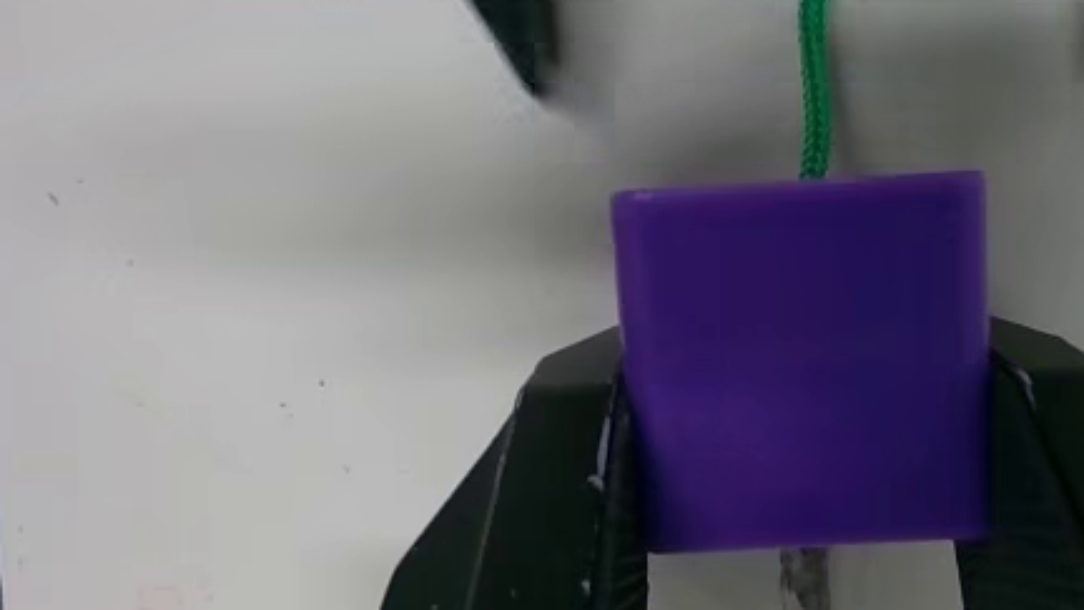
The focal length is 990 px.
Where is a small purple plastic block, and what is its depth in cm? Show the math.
Position in the image: (804, 320)
Endpoints: (626, 373), (987, 354)
Size in pixels = sqrt((987 - 626)**2 + (373 - 354)**2) = 361 px
Physical size ~ 2.9 cm
Depth = focal length * physical size / size in pixels = 990 * 2.9 / 361 = 8.0 cm
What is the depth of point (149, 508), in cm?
10.4
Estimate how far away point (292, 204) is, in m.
0.102
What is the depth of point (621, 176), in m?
0.100
